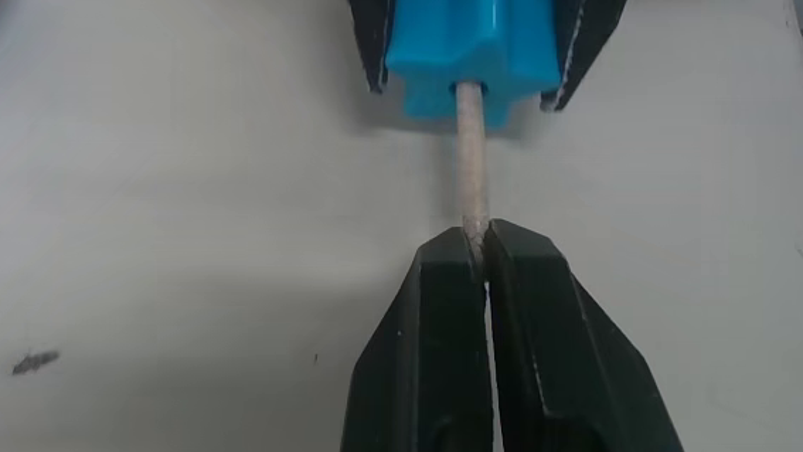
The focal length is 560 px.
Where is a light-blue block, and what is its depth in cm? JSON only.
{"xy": [475, 19], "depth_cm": 9.8}
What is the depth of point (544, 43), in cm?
10.6
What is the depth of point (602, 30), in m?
0.102
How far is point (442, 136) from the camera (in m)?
0.126
